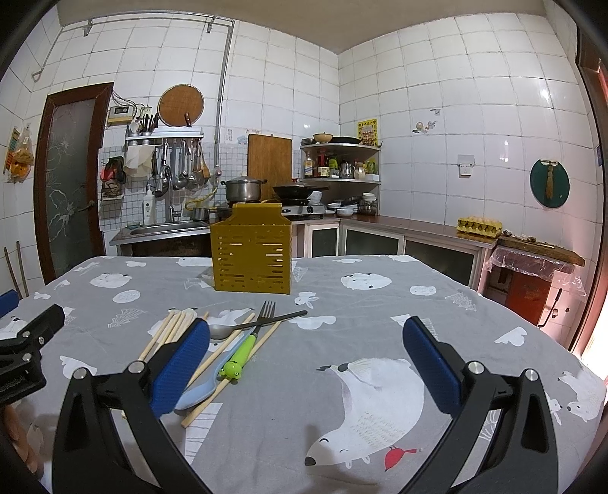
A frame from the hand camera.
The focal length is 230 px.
Prompt: which one is more distant point [284, 138] or point [437, 196]
Response: point [284, 138]

Prompt: camera to point [316, 309] distance pls
In cm, please.
Response: 38

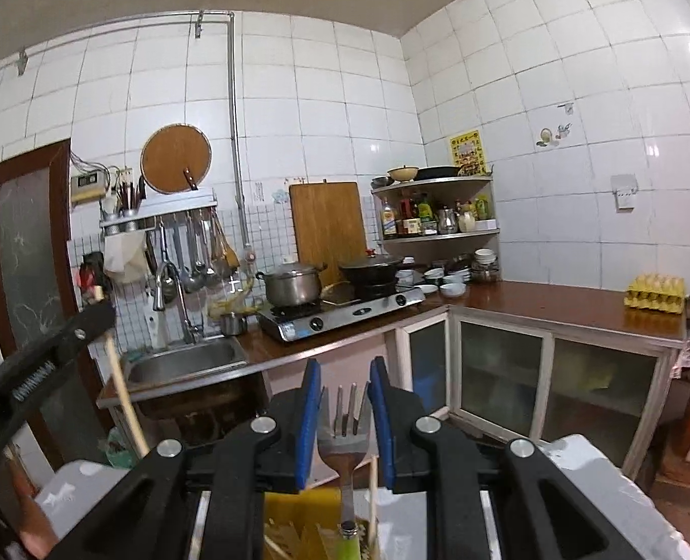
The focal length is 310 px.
Prompt: which one is more distant point [572, 91] or point [289, 65]
Response: point [289, 65]

Prompt: camera to point [272, 454] distance pls
In cm, please.
Response: 7

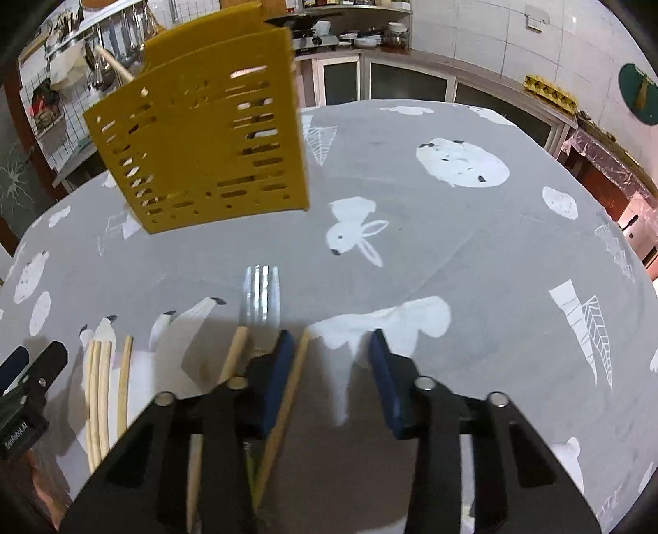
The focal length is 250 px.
Prompt: which one is more distant point [282, 260] or point [346, 200]
Response: point [346, 200]

Prompt: camera to point [480, 269] distance pls
In cm, please.
Response: 15

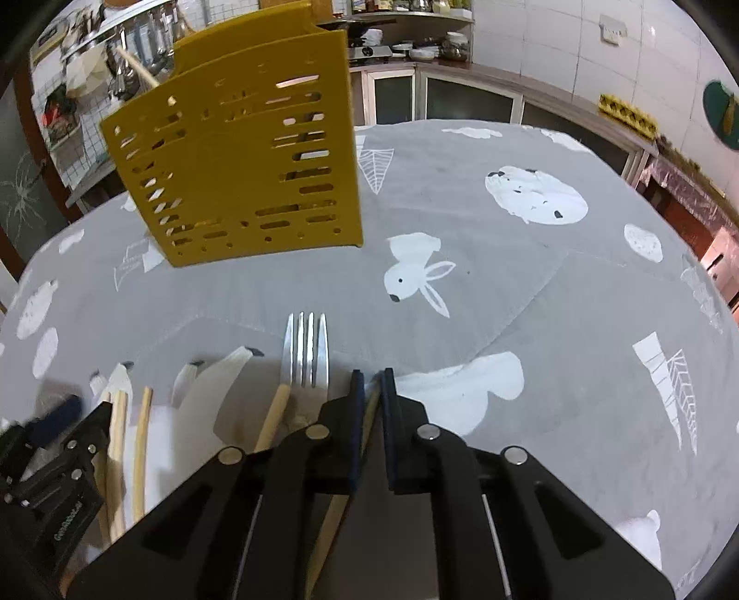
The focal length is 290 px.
Prompt: which one is more distant point [546, 392] or point [565, 260]
Response: point [565, 260]

Prompt: camera to point [358, 491] distance pls
In cm, please.
Response: 10

